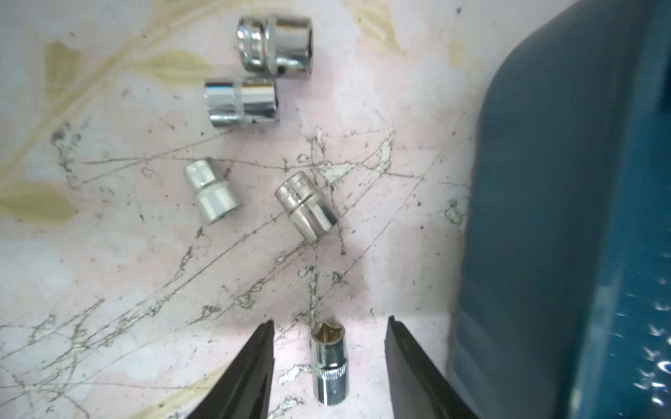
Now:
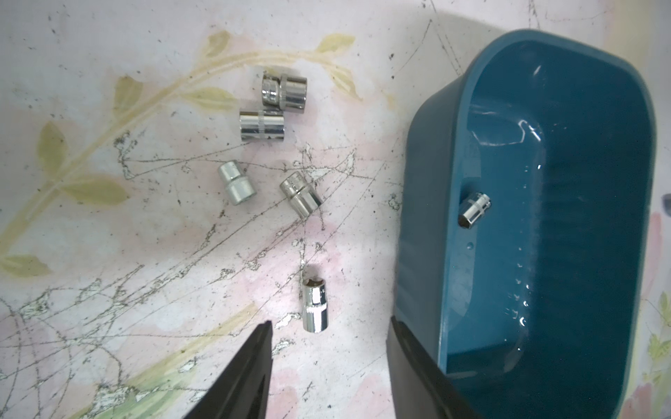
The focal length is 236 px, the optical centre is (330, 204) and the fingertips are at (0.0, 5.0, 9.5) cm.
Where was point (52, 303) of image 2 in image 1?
[3, 343]
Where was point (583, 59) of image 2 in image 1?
out of view
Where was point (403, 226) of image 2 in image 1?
[468, 249]
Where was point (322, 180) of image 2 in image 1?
[341, 182]
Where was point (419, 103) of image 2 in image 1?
[505, 52]
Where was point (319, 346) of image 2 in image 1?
[339, 409]
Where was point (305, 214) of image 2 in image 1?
[312, 236]
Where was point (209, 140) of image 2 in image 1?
[176, 129]
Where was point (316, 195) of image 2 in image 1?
[329, 207]
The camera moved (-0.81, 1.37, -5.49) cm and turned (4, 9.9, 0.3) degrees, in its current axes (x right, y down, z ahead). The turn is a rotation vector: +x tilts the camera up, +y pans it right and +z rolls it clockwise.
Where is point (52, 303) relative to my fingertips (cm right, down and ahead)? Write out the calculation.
Same point in image 1: (3, 343)
Lens distortion: small
With the camera's turn undone = (3, 343) rotated by (-4, -9.9, -0.3) degrees = (-183, 424)
Parallax in x = -183 − 52 = -235 px
Pixels from centre = -183 − 330 = -513 px
Depth = (focal length × move right − pixels from centre × move ahead) / parallax = (236 × (-0.81) − (-513) × (-5.49)) / (-235) = (-191.16 − 2816.37) / (-235) = -3007.53 / (-235) = 12.8 cm
Right of the camera ≈ -15.2 cm
Down from the camera ≈ 5.1 cm
Offset = (right, down, depth) − fingertips = (-15.2, 5.1, 12.8) − (0.0, 5.0, 9.5) = (-15.2, 0.1, 3.3) cm
If I closed now, would that point be between the fingertips? no
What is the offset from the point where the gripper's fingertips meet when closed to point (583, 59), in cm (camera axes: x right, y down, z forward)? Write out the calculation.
Same point in image 1: out of view, so can't triangulate
Depth by eye ≈ 14.0 cm
Right of the camera ≈ 15.1 cm
Down from the camera ≈ -8.0 cm
Offset = (right, down, depth) − fingertips = (15.1, -8.0, 14.0) − (0.0, 5.0, 9.5) = (15.1, -13.0, 4.5) cm
If I closed now, would that point be between the fingertips? no
